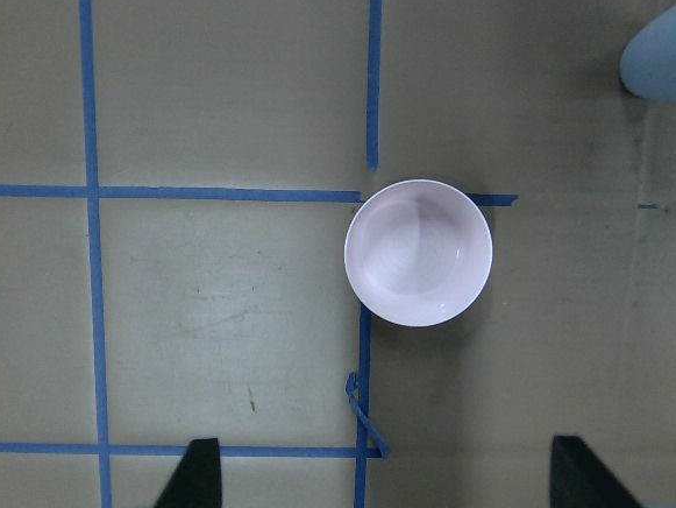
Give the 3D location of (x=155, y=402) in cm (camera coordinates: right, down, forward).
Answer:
(-16.8, 13.7, 50.1)

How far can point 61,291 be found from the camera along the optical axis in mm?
484

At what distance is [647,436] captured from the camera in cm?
50.5

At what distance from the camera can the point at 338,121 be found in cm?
45.9

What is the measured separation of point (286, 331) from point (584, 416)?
0.951 ft

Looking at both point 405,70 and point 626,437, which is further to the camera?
point 626,437

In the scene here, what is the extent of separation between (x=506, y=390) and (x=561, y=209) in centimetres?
17.3

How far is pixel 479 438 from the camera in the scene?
1.661 feet

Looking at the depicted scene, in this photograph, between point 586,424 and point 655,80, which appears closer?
point 655,80

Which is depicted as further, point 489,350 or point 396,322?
point 489,350

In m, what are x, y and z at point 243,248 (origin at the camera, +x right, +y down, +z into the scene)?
(-0.083, -0.005, 0.477)

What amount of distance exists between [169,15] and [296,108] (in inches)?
5.03

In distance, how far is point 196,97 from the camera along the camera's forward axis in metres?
0.46

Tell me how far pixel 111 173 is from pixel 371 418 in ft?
1.05

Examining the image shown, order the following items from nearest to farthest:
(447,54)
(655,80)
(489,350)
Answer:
(655,80) → (447,54) → (489,350)

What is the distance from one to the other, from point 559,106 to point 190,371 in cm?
40.1

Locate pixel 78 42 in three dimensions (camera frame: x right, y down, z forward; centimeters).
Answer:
(-21.6, -17.6, 44.8)

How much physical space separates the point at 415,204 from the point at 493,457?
253mm

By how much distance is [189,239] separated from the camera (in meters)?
0.48

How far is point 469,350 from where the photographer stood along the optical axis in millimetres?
492

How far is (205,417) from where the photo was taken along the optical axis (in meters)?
0.50

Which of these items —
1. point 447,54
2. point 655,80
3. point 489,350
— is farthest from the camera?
point 489,350

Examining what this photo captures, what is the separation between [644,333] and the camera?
48.8 cm
